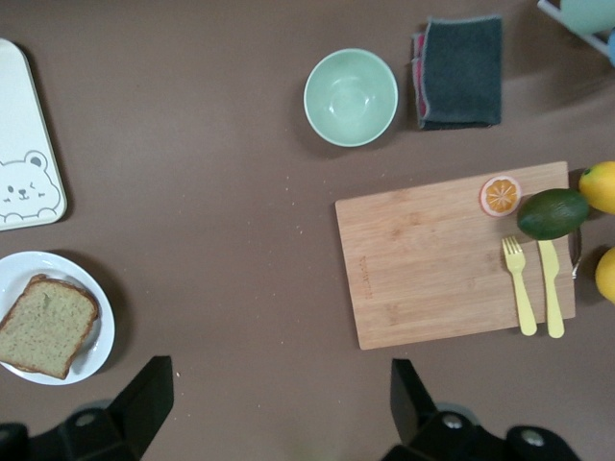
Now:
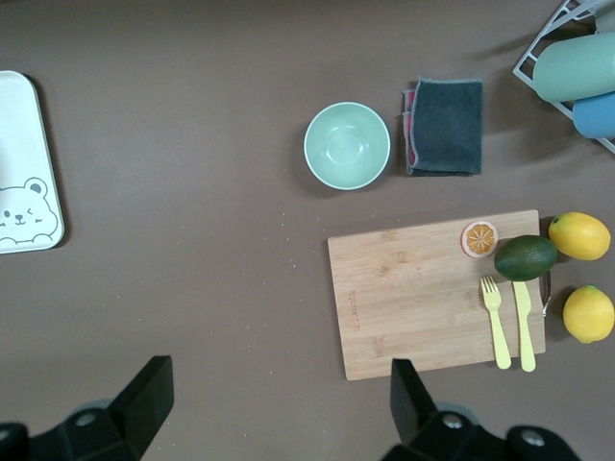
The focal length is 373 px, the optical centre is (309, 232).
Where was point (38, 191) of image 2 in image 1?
[39, 164]
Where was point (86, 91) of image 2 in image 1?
[77, 57]
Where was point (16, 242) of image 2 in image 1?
[22, 217]
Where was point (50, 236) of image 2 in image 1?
[54, 210]
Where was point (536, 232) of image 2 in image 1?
[565, 186]
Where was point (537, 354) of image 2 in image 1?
[566, 320]
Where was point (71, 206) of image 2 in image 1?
[72, 179]
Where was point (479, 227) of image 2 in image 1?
[499, 182]
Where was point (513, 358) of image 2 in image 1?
[539, 324]
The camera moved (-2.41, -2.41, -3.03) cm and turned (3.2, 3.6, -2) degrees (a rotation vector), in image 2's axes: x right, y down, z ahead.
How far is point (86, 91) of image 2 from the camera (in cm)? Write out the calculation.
In image 1: (77, 57)
Lens distortion: small
Corrected for the turn = (77, 57) rotated by (-3.2, -3.6, 2) degrees = (56, 67)
Disparity in x = 56 − 86 = -30 px
Pixels from centre = 56 − 309 = -253 px
Depth = (focal length × move right − pixels from centre × move ahead) ÷ disparity = (373 × (-2.41) − (-253) × (-3.03)) ÷ (-30) = (-898.93 − 766.59) ÷ (-30) = -1665.52 ÷ (-30) = 55.5 cm
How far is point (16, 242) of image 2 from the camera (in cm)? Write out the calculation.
In image 1: (22, 217)
Lens distortion: small
Corrected for the turn = (22, 217) rotated by (-3.2, -3.6, 2) degrees = (-16, 227)
Disparity in x = -16 − 16 = -32 px
Pixels from centre = -16 − 309 = -325 px
Depth = (focal length × move right − pixels from centre × move ahead) ÷ disparity = (373 × (-2.41) − (-325) × (-3.03)) ÷ (-32) = (-898.93 − 984.75) ÷ (-32) = -1883.68 ÷ (-32) = 58.9 cm
